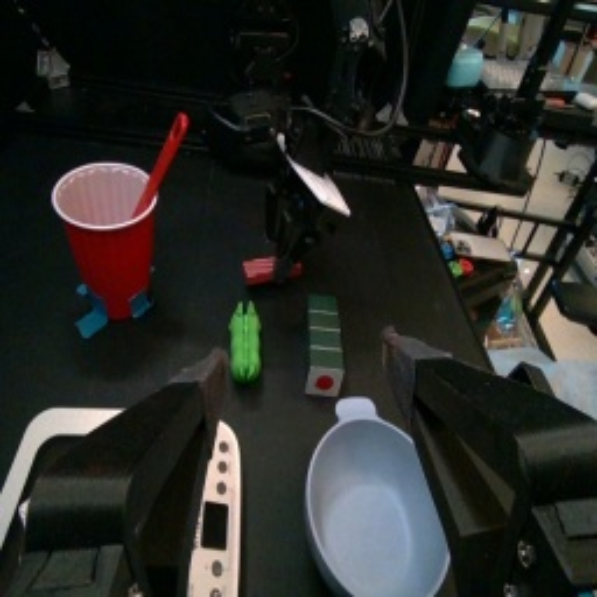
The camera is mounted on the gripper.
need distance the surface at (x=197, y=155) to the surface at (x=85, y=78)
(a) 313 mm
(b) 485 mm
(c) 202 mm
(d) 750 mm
a

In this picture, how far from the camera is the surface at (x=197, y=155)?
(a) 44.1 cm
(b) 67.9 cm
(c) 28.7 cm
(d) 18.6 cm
b

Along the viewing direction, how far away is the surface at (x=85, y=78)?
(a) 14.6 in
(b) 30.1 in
b

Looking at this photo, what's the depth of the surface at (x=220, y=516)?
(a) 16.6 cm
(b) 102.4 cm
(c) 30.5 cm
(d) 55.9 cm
c

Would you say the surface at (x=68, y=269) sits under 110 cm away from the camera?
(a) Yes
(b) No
a

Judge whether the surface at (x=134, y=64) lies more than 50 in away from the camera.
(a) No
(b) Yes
a

